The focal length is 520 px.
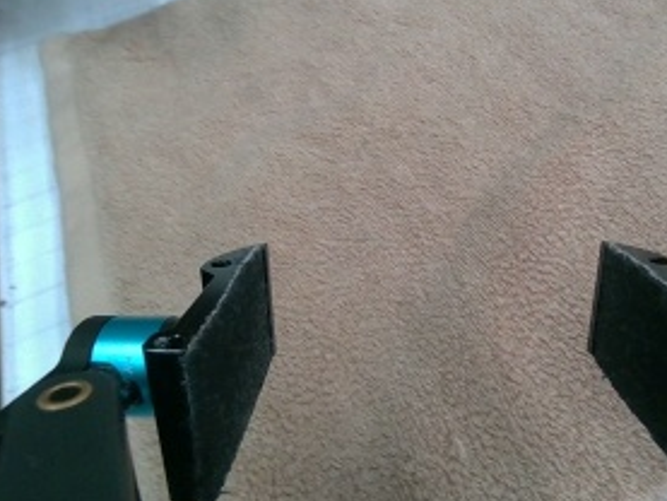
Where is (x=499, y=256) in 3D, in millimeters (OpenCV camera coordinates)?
(64, 2, 197)

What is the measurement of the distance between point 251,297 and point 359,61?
0.686 ft

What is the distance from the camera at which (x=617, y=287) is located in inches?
3.58

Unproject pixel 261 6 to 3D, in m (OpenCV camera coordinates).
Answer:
(-0.043, -0.147, 0.322)

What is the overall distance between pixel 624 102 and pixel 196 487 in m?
0.243

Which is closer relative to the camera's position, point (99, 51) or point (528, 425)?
point (528, 425)

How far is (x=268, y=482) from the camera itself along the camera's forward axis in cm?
16.3

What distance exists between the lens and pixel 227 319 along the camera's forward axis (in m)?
0.083

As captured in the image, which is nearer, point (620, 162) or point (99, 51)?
point (620, 162)

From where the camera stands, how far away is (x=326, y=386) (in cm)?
17.7

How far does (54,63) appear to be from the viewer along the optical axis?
0.319 m

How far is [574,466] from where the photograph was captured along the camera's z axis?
150 millimetres

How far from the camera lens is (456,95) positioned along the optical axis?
247mm

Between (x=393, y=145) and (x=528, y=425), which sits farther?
(x=393, y=145)

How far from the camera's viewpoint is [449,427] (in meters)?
0.163

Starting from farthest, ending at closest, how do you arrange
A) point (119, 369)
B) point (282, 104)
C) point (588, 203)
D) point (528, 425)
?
point (282, 104) > point (588, 203) > point (528, 425) > point (119, 369)

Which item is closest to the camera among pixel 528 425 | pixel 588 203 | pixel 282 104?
pixel 528 425

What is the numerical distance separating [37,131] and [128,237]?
10.1cm

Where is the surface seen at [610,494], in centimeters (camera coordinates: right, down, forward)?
(8.1, 7.1, 14.4)

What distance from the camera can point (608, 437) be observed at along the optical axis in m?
0.153

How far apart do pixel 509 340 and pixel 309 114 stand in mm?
145

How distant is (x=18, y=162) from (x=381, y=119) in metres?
0.182

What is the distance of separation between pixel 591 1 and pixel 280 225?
0.685 feet
